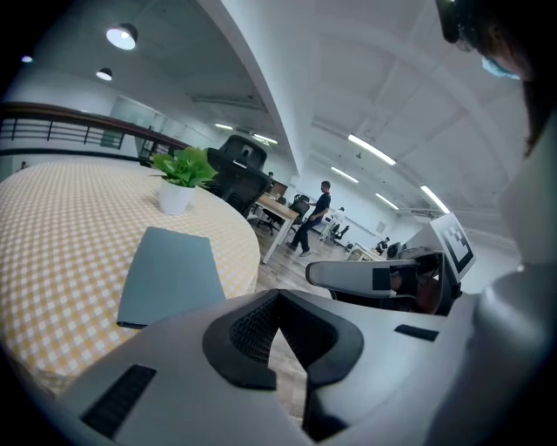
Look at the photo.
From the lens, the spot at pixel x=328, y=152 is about 4.77 meters away.
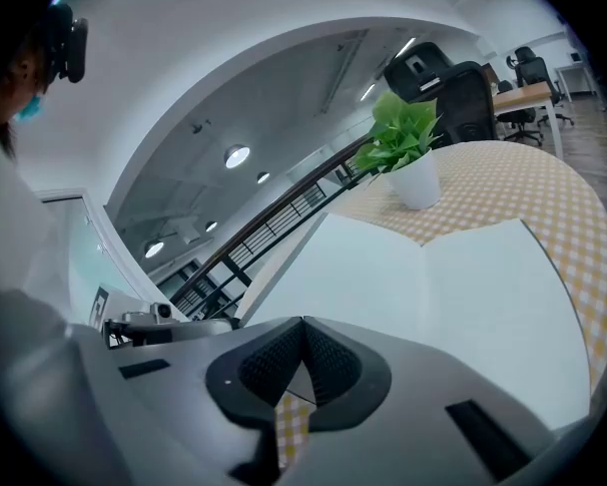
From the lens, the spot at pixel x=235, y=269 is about 1.15 meters away.
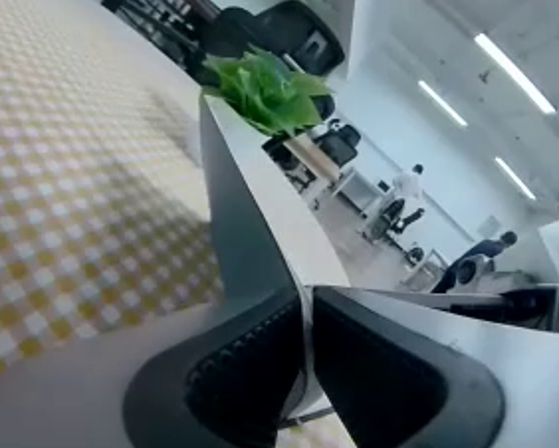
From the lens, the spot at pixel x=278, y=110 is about 0.40 meters away.
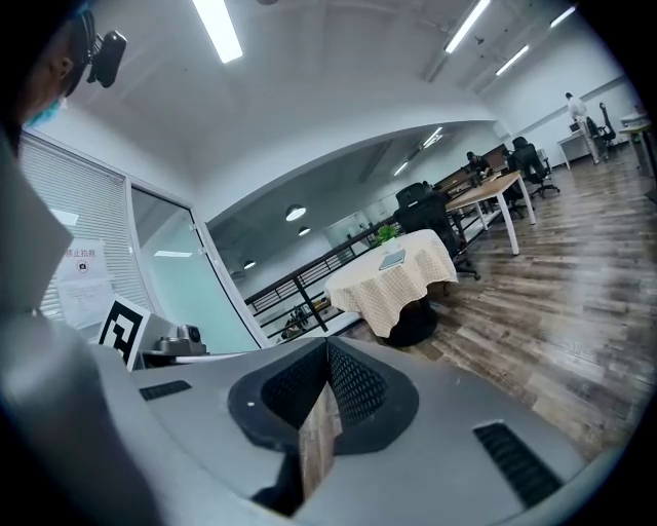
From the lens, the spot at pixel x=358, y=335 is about 1.68 meters away.
